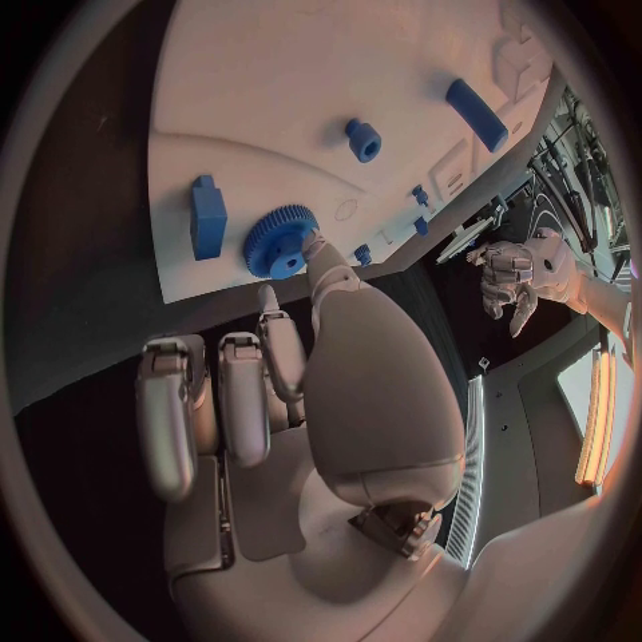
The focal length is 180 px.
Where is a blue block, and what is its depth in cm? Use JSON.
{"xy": [206, 218], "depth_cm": 5.6}
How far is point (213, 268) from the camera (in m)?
0.119
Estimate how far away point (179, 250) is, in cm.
8.7
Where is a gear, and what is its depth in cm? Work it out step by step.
Position in the image: (278, 241)
Edge pixels: (265, 277), (292, 204)
Size in pixels = √((292 − 265)² + (277 − 204)²) = 78 px
Actual size ≈ 5.0 cm
Depth = focal length × actual size / size in pixels = 180 × 5.0 / 78 = 11.5 cm
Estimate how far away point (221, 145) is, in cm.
5.5
